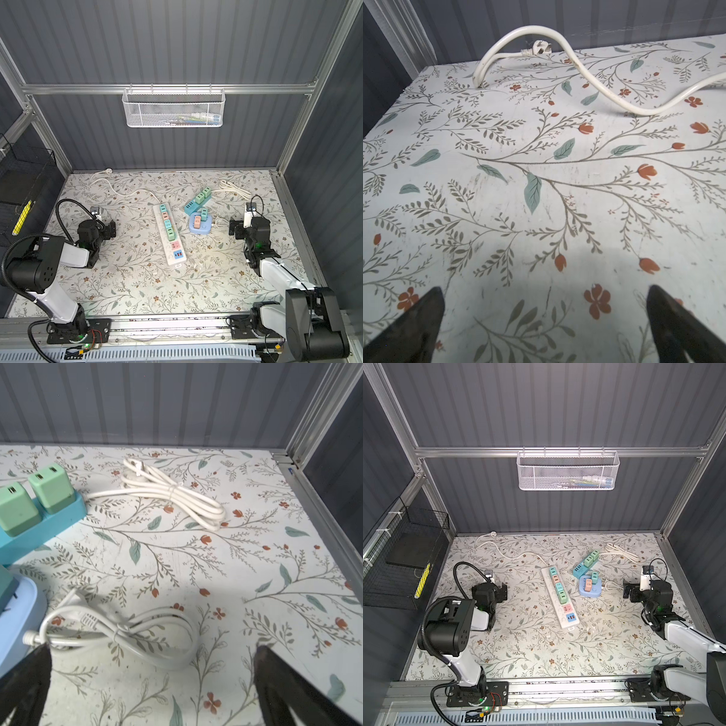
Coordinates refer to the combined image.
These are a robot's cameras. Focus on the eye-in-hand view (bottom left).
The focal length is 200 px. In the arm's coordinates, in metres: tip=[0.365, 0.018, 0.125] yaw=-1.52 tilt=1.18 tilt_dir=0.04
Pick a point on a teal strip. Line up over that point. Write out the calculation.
Teal strip: at (16, 538)
Going straight down, the gripper lands at: (147, 690)
Gap right in the image: about -0.159 m
Gap up in the image: about 0.139 m
Image right, in the arm's axes = (cos(yaw), sin(yaw)) = (cos(-1.52), sin(-1.52)) = (0.051, -0.999)
Image up, in the arm's axes = (-sin(yaw), cos(yaw)) = (0.999, 0.051)
Move = gap right * image right + gap up * image up = -0.159 * (0.051, -0.999) + 0.139 * (0.999, 0.051) = (0.131, 0.166) m
Target = tip + move = (0.365, 0.018) + (0.131, 0.166) = (0.496, 0.184) m
Length of the move = sqrt(0.131^2 + 0.166^2) = 0.211 m
Lined up before moving (within 0.02 m)? 0.211 >= 0.02, so no
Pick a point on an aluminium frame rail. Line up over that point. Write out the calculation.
Aluminium frame rail: at (338, 538)
Going straight down, the gripper lands at: (147, 690)
Gap right in the image: about 0.290 m
Gap up in the image: about 0.177 m
Image right, in the arm's axes = (cos(yaw), sin(yaw)) = (cos(-1.52), sin(-1.52)) = (0.051, -0.999)
Image up, in the arm's axes = (-sin(yaw), cos(yaw)) = (0.999, 0.051)
Move = gap right * image right + gap up * image up = 0.290 * (0.051, -0.999) + 0.177 * (0.999, 0.051) = (0.192, -0.281) m
Target = tip + move = (0.365, 0.018) + (0.192, -0.281) = (0.557, -0.263) m
Length of the move = sqrt(0.192^2 + (-0.281)^2) = 0.340 m
Lined up before moving (within 0.02 m)? 0.340 >= 0.02, so no
